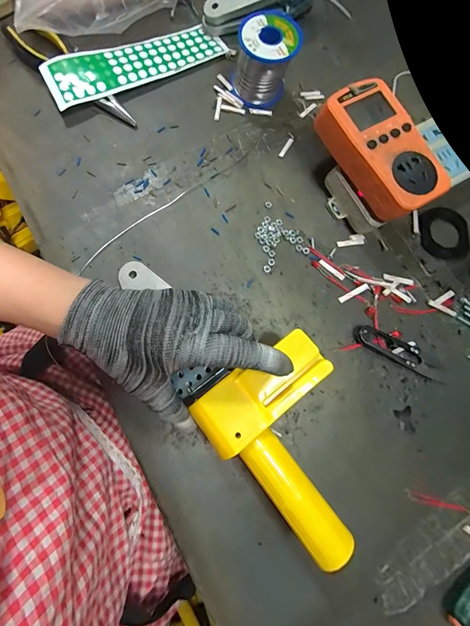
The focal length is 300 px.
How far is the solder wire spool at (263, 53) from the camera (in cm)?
34.5
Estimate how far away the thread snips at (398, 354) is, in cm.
29.6
